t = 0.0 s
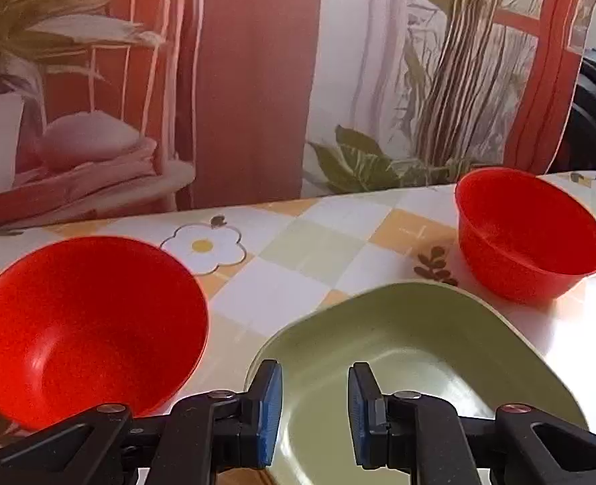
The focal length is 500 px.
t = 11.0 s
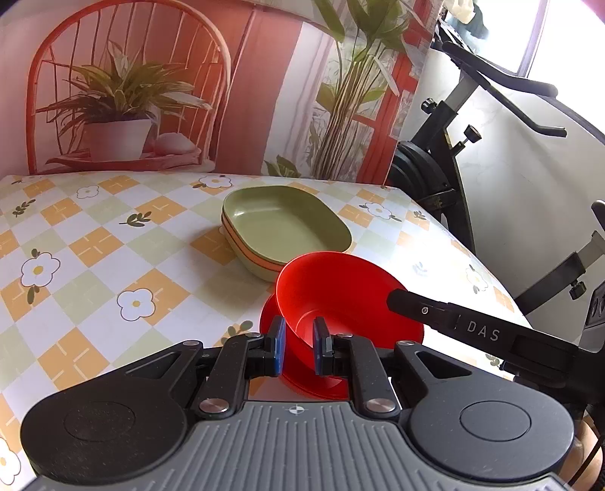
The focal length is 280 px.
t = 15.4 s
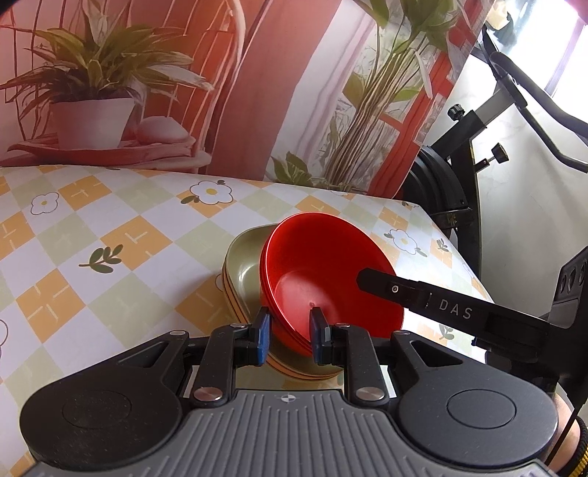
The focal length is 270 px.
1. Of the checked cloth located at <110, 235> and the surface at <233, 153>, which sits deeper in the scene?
The surface at <233, 153>.
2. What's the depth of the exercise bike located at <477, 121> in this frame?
56.2 cm.
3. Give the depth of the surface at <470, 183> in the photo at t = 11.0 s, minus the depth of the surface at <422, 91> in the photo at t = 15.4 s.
42.9 cm.
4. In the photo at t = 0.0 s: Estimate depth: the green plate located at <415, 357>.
25.8 cm.
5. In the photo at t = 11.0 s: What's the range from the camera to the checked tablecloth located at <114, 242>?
29.3 cm.
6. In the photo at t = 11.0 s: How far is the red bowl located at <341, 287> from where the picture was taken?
23.6 cm.
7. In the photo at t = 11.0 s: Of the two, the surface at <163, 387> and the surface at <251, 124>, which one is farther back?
The surface at <251, 124>.
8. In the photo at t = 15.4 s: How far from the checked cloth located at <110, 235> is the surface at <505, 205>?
109.7 cm.
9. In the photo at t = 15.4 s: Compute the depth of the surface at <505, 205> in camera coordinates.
74.7 cm.
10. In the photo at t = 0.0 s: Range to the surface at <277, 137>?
48.9 cm.
